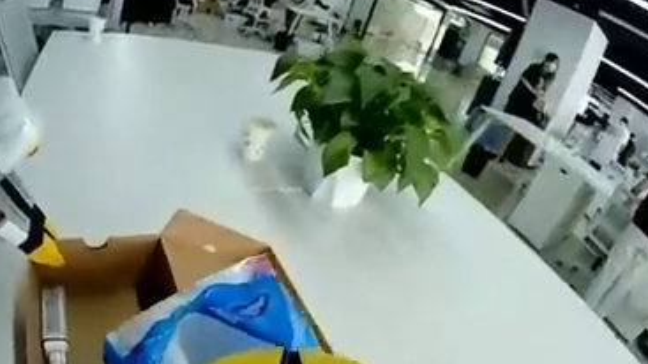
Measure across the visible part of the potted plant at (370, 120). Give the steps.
Physical span ≈ 22.9 cm
Edge pixels: (316, 145), (430, 93)
Span in pixels = √((430 - 316)² + (145 - 93)²) = 125 px
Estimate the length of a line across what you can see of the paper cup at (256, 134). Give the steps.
Physical span ≈ 9.4 cm
Edge pixels: (247, 159), (263, 118)
Span in pixels = √((263 - 247)² + (159 - 118)²) = 44 px
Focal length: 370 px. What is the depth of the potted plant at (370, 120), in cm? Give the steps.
Distance from the camera = focal length · physical span / span in pixels = 370 · 22.9 / 125 = 67.8 cm
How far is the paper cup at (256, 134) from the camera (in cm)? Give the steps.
Distance from the camera = focal length · physical span / span in pixels = 370 · 9.4 / 44 = 79.0 cm
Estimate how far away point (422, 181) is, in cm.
63.3
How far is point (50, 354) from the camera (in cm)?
28.4
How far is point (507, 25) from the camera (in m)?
4.94
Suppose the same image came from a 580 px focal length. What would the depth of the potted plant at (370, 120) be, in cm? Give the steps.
Distance from the camera = focal length · physical span / span in pixels = 580 · 22.9 / 125 = 106.3 cm
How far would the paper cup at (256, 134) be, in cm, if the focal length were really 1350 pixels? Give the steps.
Distance from the camera = focal length · physical span / span in pixels = 1350 · 9.4 / 44 = 288.4 cm
